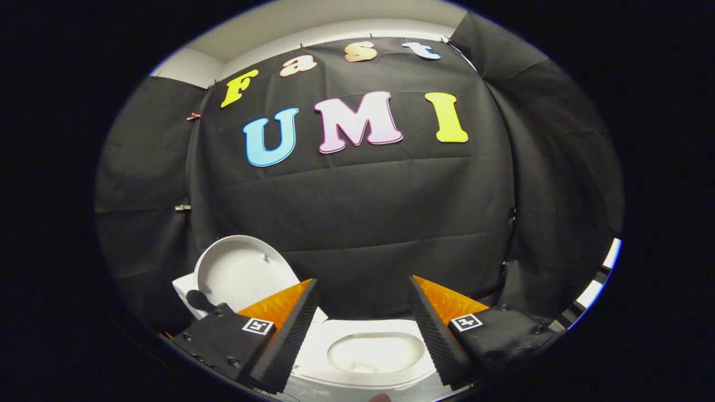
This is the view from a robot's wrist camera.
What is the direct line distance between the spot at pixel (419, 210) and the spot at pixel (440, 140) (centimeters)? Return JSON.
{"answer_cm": 34.8}
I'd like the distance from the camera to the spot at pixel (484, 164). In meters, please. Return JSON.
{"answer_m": 0.657}
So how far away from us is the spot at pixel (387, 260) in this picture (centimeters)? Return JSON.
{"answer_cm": 72.7}
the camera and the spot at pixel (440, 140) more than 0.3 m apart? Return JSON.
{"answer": true}
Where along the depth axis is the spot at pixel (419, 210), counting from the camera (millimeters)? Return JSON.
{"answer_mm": 699}
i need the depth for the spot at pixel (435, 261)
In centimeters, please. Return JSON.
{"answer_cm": 71.5}
